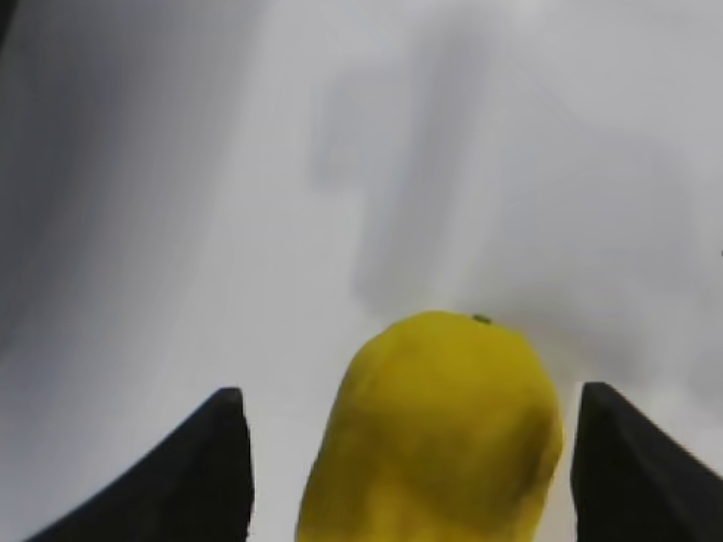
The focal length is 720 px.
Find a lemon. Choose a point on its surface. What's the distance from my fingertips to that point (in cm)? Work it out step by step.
Where the fingertips would meet: pixel (406, 435), depth ≈ 12.1 cm
Lemon: pixel (432, 473), depth ≈ 11.7 cm
Forward = object depth - fingertip depth = 11.7 - 12.1 = -0.4 cm
Right of the fingertips ≈ 0.4 cm
Down from the fingertips ≈ 0.5 cm
Distance = sqrt(forward^2 + right^2 + down^2) = sqrt((-0.4)^2 + 0.4^2 + 0.5^2) = 0.8 cm
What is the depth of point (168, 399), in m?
0.187
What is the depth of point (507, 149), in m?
0.162
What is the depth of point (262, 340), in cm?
17.9
